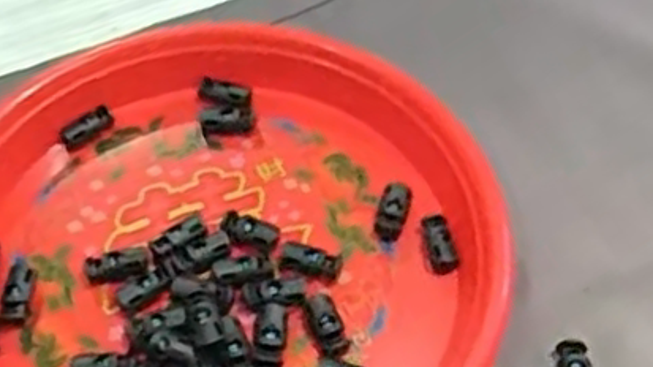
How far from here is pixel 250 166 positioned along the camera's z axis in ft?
1.561

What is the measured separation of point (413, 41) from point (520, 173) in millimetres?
100

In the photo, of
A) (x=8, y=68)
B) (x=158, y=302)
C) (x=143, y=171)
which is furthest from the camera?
(x=8, y=68)

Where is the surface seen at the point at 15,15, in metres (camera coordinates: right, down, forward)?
(-0.179, -0.097, 0.552)

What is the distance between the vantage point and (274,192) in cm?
46.7

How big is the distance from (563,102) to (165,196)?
0.209 meters

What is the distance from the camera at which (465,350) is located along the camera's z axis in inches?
15.67

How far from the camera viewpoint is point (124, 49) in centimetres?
48.5

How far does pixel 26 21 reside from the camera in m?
0.547

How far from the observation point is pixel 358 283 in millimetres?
432

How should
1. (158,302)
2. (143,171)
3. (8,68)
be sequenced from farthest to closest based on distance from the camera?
1. (8,68)
2. (143,171)
3. (158,302)

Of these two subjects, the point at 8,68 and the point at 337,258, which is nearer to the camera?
the point at 337,258

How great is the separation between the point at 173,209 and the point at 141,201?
0.056 ft

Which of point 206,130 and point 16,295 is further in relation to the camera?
point 206,130

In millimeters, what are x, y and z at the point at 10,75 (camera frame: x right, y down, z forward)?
(-168, -57, 511)

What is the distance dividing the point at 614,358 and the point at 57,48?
0.330m

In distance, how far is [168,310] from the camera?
41.8 centimetres

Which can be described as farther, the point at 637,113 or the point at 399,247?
the point at 637,113

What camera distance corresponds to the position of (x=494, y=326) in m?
0.395

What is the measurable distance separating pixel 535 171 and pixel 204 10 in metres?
0.205

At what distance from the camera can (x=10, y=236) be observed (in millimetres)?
445

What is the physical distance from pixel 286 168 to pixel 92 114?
0.103 m

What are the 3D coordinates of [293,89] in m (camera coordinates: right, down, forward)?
(-0.017, -0.049, 0.501)
